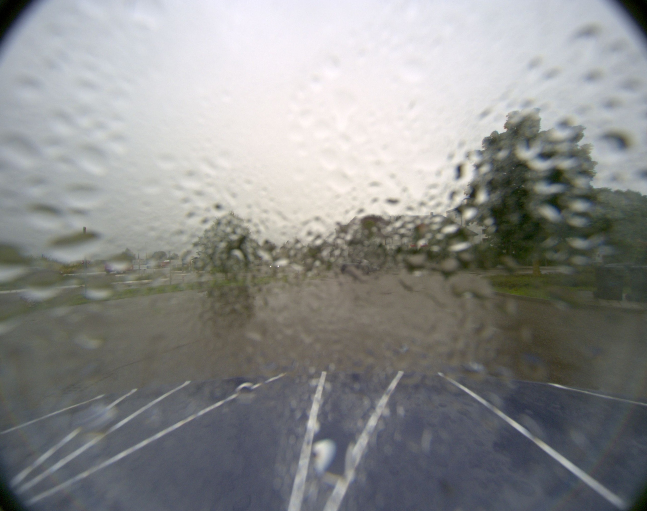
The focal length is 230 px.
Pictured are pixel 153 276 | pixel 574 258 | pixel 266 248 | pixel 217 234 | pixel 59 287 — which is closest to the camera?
pixel 217 234

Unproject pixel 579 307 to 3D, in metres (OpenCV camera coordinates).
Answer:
(6.67, 1.31, 5.96)

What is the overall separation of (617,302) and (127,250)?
322 feet

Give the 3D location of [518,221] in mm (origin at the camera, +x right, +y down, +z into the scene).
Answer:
(7840, -1486, 9217)

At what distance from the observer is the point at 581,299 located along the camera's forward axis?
266 inches

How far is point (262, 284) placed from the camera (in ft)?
46.8

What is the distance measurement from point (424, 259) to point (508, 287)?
79.4 ft

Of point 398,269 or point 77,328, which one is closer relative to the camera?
point 77,328

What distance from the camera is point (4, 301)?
49.7 ft

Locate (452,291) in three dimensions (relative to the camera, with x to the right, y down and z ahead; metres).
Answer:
(5.42, 1.43, 9.64)

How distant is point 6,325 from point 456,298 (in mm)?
13468

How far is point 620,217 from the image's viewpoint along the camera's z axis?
1575cm

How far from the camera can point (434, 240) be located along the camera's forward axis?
33650 mm

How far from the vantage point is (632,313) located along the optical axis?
5.27 meters

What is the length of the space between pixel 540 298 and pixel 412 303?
12.8ft

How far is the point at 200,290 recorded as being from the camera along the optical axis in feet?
39.0

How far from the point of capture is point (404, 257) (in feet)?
107

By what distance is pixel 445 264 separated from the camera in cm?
3088

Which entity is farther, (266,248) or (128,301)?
(266,248)

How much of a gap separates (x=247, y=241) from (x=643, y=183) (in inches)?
760

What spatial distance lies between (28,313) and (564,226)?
60.4 ft

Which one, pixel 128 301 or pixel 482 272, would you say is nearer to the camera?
pixel 128 301

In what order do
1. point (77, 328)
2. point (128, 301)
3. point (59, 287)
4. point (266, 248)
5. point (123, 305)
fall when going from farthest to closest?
point (266, 248)
point (59, 287)
point (128, 301)
point (123, 305)
point (77, 328)
